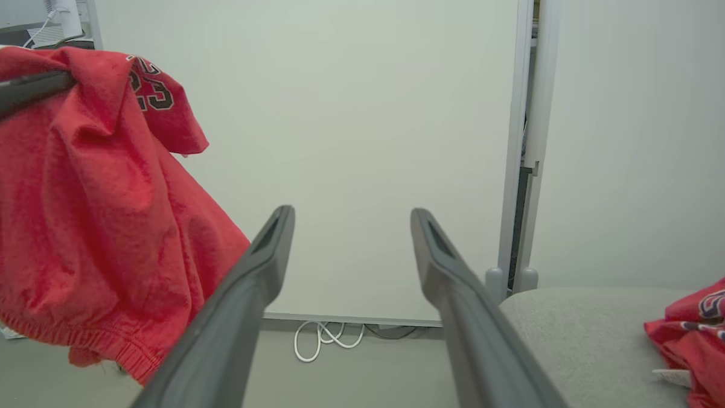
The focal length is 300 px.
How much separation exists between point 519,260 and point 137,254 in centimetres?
77.5

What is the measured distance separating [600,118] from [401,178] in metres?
0.43

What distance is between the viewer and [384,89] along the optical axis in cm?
64.4

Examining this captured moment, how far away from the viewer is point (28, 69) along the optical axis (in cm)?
14.8

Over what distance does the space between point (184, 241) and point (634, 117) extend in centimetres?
82.0

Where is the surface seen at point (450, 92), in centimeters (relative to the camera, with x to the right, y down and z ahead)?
(18.7, -23.8, 63.1)

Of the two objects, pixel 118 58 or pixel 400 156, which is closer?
pixel 118 58

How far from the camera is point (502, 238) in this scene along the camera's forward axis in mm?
718

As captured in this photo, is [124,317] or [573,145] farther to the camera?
[573,145]

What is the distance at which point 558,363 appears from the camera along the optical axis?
332 mm

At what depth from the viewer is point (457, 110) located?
0.64 m

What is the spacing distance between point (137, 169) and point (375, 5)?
59.8 centimetres

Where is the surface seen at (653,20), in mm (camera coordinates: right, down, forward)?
(562, -353, 541)

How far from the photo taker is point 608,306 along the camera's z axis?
0.40 m

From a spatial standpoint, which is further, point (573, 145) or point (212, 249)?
point (573, 145)

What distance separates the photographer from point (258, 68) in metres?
0.66

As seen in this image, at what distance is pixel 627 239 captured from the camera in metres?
0.68

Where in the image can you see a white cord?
(325, 339)
